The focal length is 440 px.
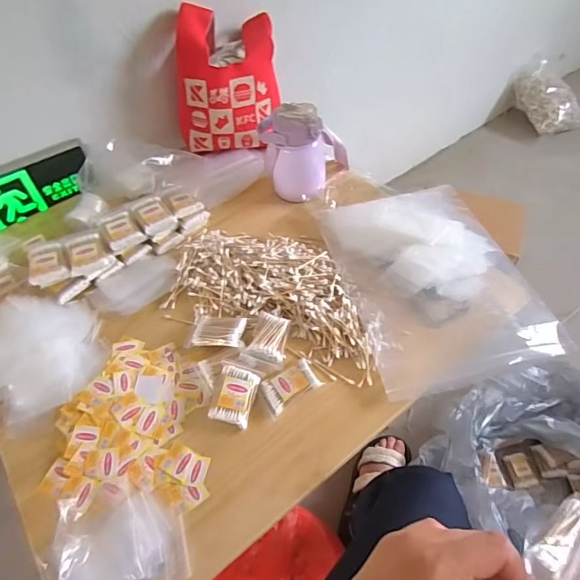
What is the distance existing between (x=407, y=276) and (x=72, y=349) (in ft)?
1.728

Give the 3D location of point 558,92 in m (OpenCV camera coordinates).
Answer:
(1.096, -0.807, 1.757)

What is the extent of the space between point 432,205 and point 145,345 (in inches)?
22.32

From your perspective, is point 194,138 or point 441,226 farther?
point 194,138

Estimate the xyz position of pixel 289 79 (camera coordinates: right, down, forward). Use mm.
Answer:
(0, -895, 1866)

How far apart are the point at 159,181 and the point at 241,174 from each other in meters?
0.200

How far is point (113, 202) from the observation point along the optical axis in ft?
2.864

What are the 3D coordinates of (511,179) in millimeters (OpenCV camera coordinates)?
(842, -418, 1639)

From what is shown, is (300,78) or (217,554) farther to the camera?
(300,78)

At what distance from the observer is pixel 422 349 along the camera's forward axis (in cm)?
63.8

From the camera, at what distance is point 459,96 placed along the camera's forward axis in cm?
183.1

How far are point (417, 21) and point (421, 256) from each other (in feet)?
4.883

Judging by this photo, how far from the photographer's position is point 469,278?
717 millimetres

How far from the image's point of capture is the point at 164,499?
549 millimetres

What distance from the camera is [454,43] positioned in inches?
68.54

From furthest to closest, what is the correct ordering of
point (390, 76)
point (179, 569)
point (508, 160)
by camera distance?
point (390, 76)
point (508, 160)
point (179, 569)

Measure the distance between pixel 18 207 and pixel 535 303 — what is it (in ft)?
3.105

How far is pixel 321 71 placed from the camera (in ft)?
6.122

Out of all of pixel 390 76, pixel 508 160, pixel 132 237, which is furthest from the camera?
pixel 390 76

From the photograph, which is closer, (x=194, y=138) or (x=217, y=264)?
(x=217, y=264)

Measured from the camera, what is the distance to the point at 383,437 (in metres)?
1.033

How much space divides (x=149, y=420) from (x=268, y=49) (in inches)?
28.73

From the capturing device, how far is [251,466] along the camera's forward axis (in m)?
0.567
